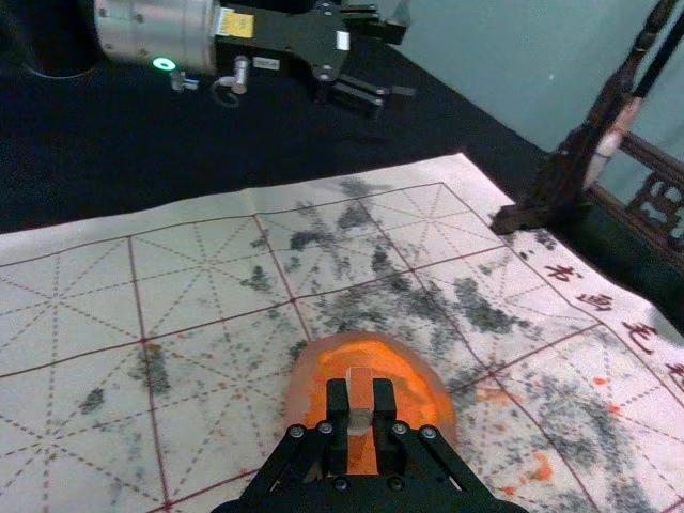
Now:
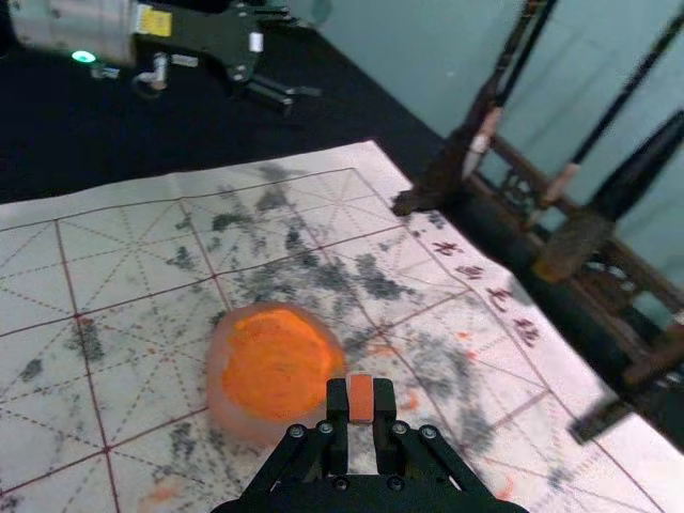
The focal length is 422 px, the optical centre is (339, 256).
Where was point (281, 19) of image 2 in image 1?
[369, 17]
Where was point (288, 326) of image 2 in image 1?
[380, 362]
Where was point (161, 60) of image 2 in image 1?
[242, 63]
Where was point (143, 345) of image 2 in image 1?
[213, 378]
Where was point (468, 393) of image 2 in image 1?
[618, 462]
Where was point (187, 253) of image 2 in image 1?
[263, 274]
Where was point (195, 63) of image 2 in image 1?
[276, 66]
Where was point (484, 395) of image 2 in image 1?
[641, 467]
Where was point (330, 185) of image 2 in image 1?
[419, 201]
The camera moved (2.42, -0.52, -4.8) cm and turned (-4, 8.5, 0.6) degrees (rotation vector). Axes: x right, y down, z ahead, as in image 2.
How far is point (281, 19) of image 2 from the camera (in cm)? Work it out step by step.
In image 1: (369, 17)
Lens distortion: small
Corrected for the turn = (369, 17) rotated by (4, -8.5, -0.6) degrees = (303, -24)
Shift in y = -24 - 19 = -43 px
Pixels from centre = -24 - 256 = -280 px
Depth = (focal length * move down - pixels from centre * move ahead) / shift = (422 * (-0.52) - (-280) * (-4.8)) / (-43) = (-219.44 - 1344) / (-43) = -1563.44 / (-43) = 36.4 cm
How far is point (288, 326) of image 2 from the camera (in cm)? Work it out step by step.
In image 1: (380, 362)
Lens distortion: small
Corrected for the turn = (380, 362) rotated by (4, -8.5, -0.6) degrees = (318, 331)
Shift in x = 318 - 288 = 30 px
Pixels from centre = 318 - 339 = -21 px
Depth = (focal length * move right - pixels from centre * move ahead) / shift = (422 * 2.42 - (-21) * (-4.8)) / 30 = (1021.24 - 100.8) / 30 = 920.44 / 30 = 30.7 cm
